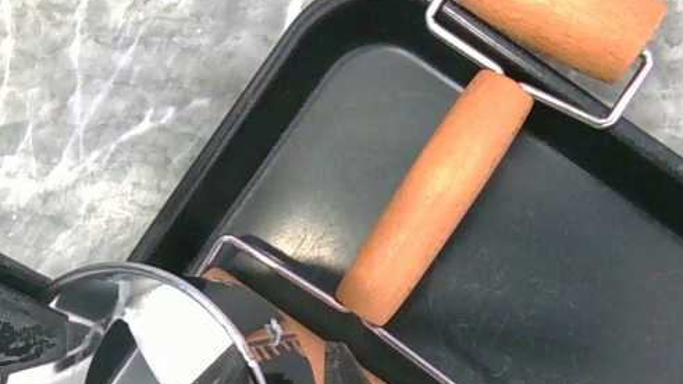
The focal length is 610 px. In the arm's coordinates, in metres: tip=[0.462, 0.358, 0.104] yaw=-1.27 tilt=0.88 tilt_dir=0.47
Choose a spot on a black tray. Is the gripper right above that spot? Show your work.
Black tray: pixel (641, 322)
Where the gripper would land: (288, 352)
Gap right in the picture: about 0.108 m
Gap up in the picture: about 0.002 m
Picture right, in the arm's axes = (cos(yaw), sin(yaw)) = (cos(-1.27), sin(-1.27)) = (0.296, -0.955)
Picture up, in the arm's axes = (-sin(yaw), cos(yaw)) = (0.955, 0.296)
Move = gap right * picture right + gap up * picture up = 0.108 * (0.296, -0.955) + 0.002 * (0.955, 0.296) = (0.034, -0.103) m
Goal = tip + move = (0.462, 0.358) + (0.034, -0.103) = (0.496, 0.255) m
Length of the move = sqrt(0.034^2 + (-0.103)^2) = 0.108 m
Lined up (within 0.02 m)? 0.108 >= 0.02, so no
